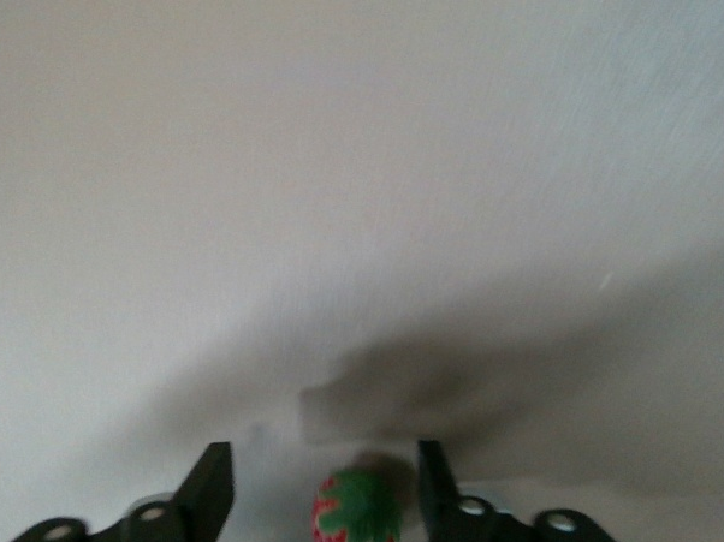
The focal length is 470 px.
If the end effector should aim straight at the strawberry seen at (x=356, y=511), what in-plane move is needed? Use a full sentence.
Along its own axes, the gripper should go toward the strawberry seen at (x=356, y=511) by 1.1 cm to the right and 0.9 cm down.
